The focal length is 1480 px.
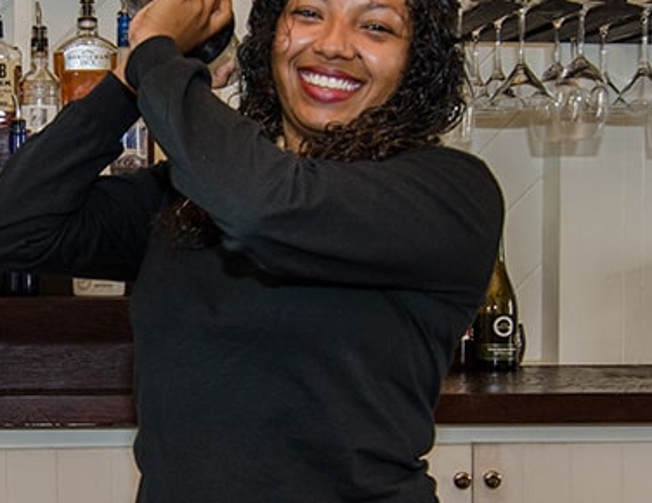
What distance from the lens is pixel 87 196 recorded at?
5.41 feet

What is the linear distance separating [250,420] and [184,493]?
0.32 ft

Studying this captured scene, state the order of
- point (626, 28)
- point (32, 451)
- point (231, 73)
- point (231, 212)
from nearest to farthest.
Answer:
point (231, 212) < point (231, 73) < point (32, 451) < point (626, 28)

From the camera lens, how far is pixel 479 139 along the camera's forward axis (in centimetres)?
314

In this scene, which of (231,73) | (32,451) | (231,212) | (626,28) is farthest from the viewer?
(626,28)

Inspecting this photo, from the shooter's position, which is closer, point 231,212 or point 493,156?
point 231,212

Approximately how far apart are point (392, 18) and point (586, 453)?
3.90 feet

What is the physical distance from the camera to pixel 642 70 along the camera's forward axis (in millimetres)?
2683

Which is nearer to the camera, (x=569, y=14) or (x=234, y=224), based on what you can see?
(x=234, y=224)

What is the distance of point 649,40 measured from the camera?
316 cm

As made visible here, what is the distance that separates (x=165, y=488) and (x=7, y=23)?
1.80 meters

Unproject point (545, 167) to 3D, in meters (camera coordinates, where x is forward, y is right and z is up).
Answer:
(3.18, 0.46, 0.18)

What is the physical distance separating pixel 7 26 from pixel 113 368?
88cm

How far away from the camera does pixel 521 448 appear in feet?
8.29

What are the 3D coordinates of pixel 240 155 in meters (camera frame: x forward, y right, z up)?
(1.33, -0.08, 0.09)

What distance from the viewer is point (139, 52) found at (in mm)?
1407

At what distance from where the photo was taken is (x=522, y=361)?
3.12 meters

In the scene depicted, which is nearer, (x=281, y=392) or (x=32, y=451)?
(x=281, y=392)

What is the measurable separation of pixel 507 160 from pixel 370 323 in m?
1.74

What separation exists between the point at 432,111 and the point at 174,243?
0.31 m

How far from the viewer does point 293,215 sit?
1.31m

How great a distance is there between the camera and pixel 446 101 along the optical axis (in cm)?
162

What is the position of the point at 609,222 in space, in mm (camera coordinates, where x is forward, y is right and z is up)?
(3155, 593, 59)
